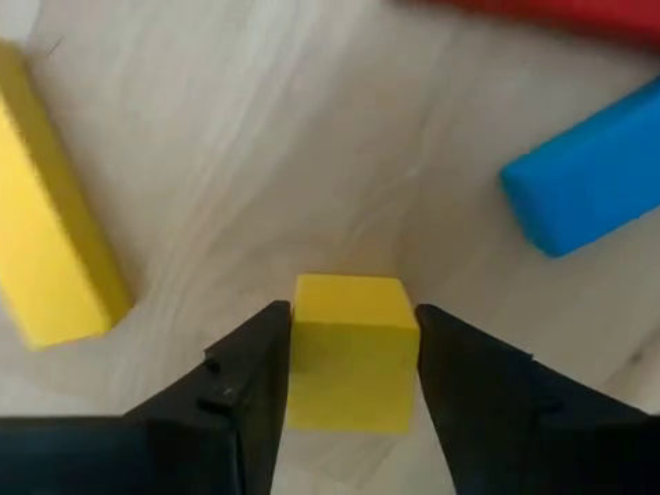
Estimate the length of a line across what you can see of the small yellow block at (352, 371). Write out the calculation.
True size ≈ 4.0 cm
Edges: (349, 430), (358, 275)
Size in pixels = √((358 - 349)² + (430 - 275)²) = 155 px
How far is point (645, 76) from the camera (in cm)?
11.0
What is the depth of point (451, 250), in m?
0.126
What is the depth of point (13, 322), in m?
0.137
